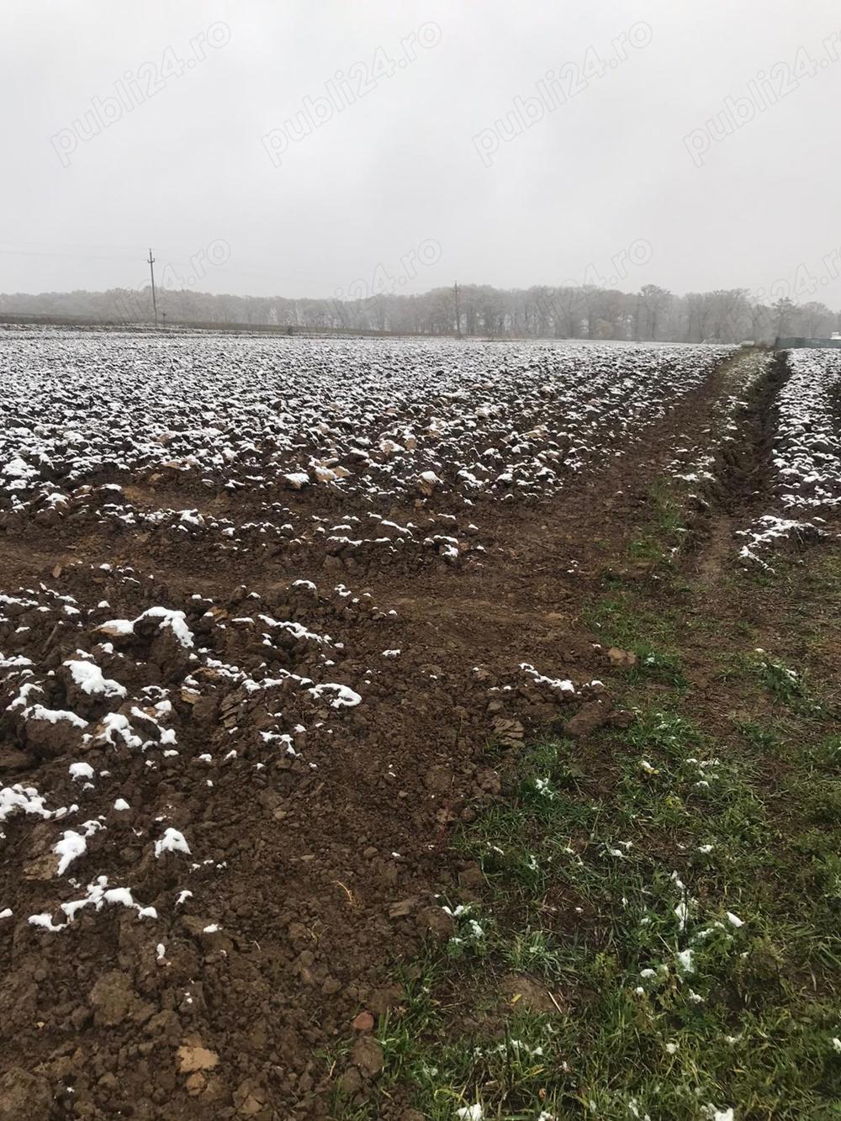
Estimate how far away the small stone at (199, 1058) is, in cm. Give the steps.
Edge pixels: (175, 1058), (218, 1058)
True size ≈ 17.6 cm
Size in pixels = 218 - 175 = 43 px
Focal length ≈ 590 px
Distance = focal length * true size / size in pixels = 590 * 17.6 / 43 = 241.5 cm
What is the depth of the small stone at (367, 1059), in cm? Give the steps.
Edge pixels: (367, 1035), (367, 1078)
True size ≈ 18.0 cm
Size in pixels = 1078 - 1035 = 43 px
Distance = focal length * true size / size in pixels = 590 * 18.0 / 43 = 247.0 cm
